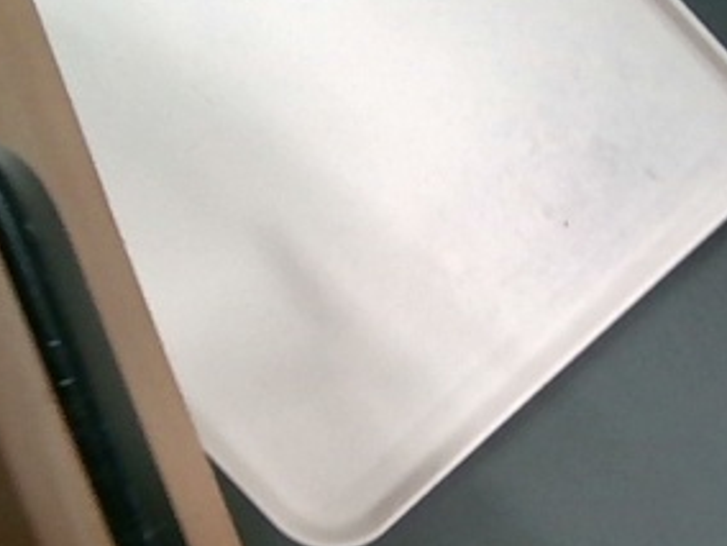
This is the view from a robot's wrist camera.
[request] Give me the depth of the point at (664, 124). Tell me briefly.
[reply] About 39.1 centimetres.
[request] Estimate the camera's range to the spot at (144, 521). Tell me briefly.
[reply] 16.4 centimetres from the camera.
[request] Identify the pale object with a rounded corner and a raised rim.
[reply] It looks like a shallow tray.
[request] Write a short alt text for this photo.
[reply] A close-up of a white tray with a rounded corner on a dark grey surface, beside a brown object with a black strip at the left.
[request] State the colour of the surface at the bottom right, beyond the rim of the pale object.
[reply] The surface is dark grey.
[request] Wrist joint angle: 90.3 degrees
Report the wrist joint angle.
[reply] 90.3 degrees
[request] Guess how far the point at (318, 455) is from the lens. Tell me briefly.
[reply] 43.2 centimetres or so.
